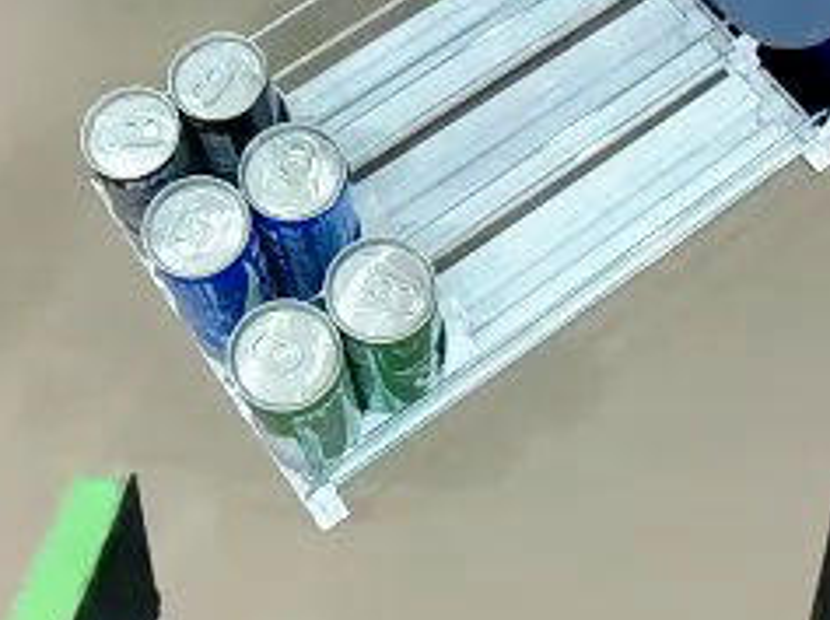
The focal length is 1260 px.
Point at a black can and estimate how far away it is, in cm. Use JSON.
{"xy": [229, 99], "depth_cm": 62.7}
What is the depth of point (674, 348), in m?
0.700
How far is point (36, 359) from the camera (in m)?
0.698
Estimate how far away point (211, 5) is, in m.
0.799
